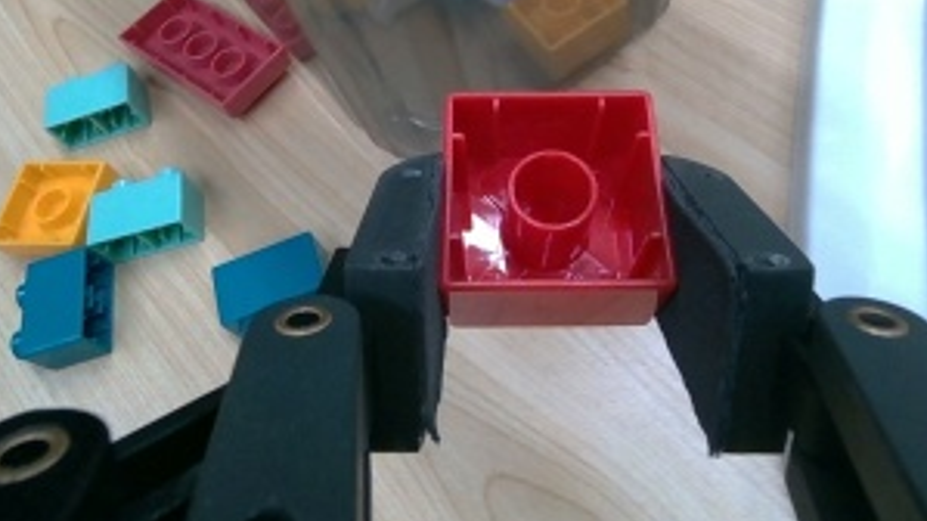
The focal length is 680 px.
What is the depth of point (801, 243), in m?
0.190
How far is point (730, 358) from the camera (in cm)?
7.1
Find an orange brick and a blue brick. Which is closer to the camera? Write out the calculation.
Orange brick: at (44, 209), depth ≈ 22.8 cm
Blue brick: at (274, 274), depth ≈ 19.8 cm
Comparison: 19.8 < 22.8
Closer to the camera: blue brick
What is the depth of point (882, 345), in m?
0.063
